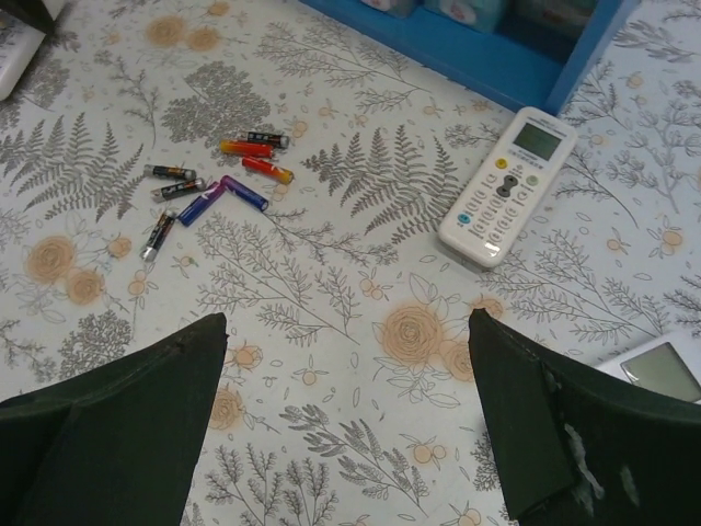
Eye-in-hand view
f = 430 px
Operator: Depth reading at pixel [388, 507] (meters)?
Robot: approx. 0.269 m
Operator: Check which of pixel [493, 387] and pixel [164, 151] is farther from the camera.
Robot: pixel [164, 151]
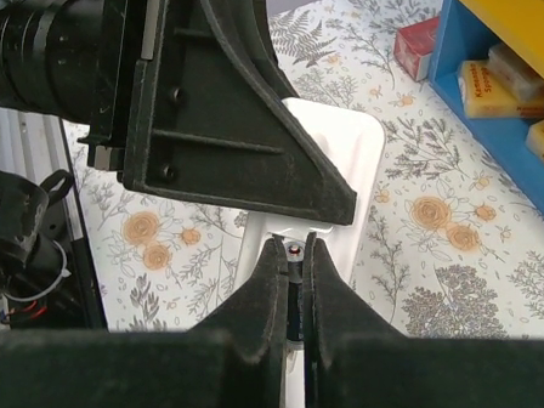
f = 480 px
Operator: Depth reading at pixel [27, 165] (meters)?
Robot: approx. 0.582 m
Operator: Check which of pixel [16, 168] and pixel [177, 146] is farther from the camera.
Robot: pixel [16, 168]
